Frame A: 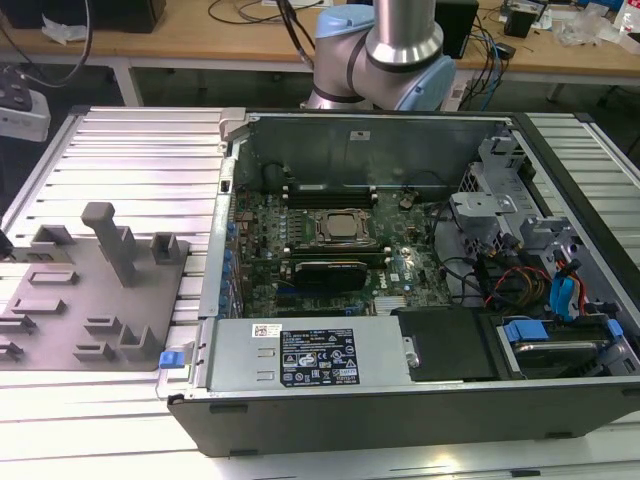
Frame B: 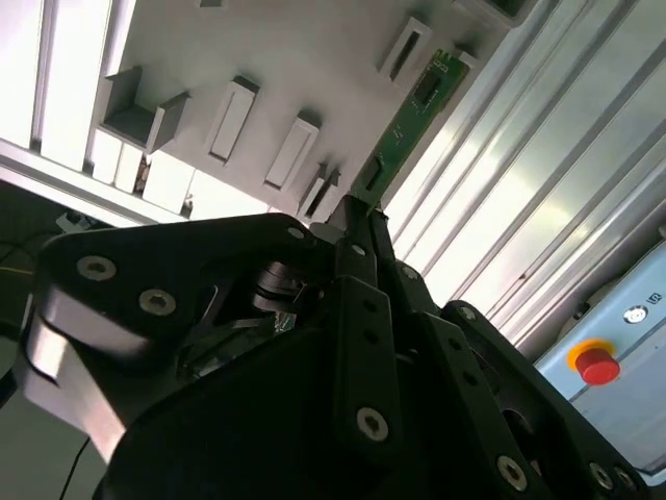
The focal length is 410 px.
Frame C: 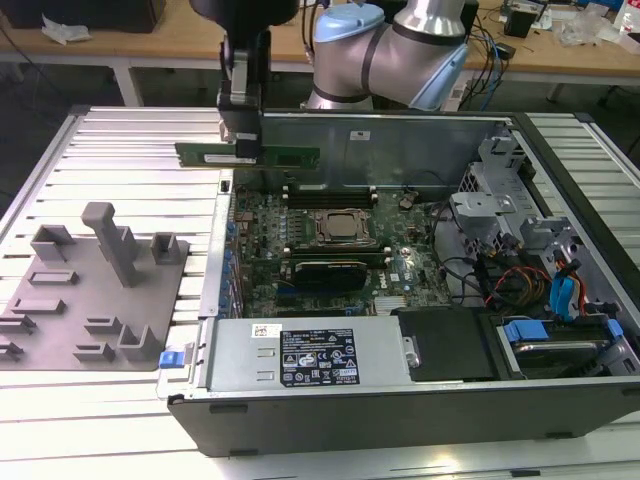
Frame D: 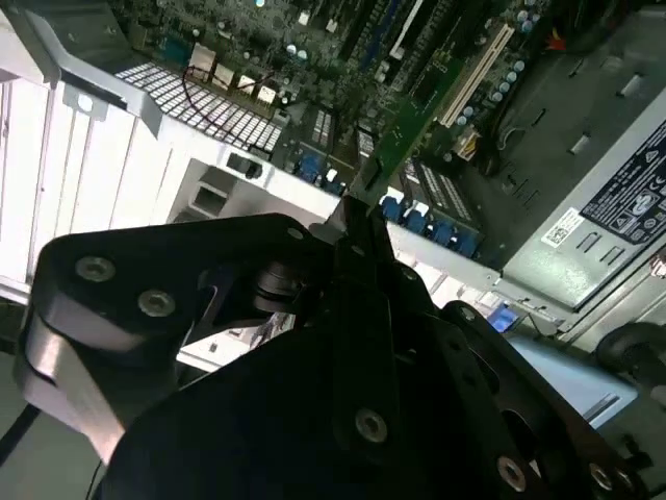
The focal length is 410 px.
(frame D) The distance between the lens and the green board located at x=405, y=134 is 16cm.
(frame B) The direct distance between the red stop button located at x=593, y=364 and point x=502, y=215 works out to 14cm.
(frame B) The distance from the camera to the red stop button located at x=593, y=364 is 32cm.
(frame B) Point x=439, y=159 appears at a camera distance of 30cm.
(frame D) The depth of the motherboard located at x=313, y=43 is 33cm.
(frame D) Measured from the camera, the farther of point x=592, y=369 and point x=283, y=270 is point x=592, y=369.
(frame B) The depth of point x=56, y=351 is 7cm.
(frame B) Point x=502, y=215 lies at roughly 32cm from the camera.
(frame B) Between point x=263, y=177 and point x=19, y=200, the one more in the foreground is point x=263, y=177.
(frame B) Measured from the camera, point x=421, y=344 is 10cm away.
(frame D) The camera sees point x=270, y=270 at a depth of 11cm.
